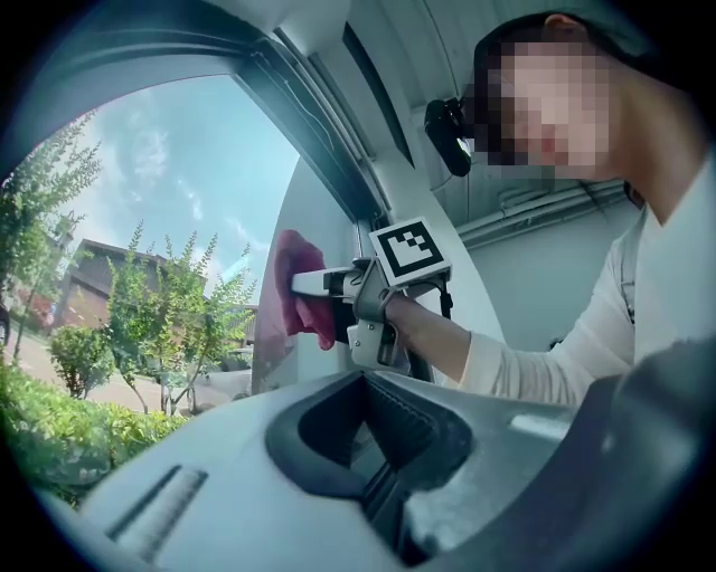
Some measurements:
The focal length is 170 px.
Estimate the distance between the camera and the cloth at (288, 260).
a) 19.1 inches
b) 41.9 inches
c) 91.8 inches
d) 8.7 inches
d) 8.7 inches
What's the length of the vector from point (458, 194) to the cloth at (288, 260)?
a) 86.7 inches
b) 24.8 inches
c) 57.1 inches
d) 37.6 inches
a) 86.7 inches
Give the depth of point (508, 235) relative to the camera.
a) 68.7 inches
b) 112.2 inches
a) 68.7 inches
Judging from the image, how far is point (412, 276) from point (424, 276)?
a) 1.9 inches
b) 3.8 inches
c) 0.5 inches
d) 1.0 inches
c) 0.5 inches
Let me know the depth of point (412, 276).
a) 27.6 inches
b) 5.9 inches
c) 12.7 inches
b) 5.9 inches
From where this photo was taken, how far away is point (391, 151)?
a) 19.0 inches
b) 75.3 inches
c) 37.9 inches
c) 37.9 inches
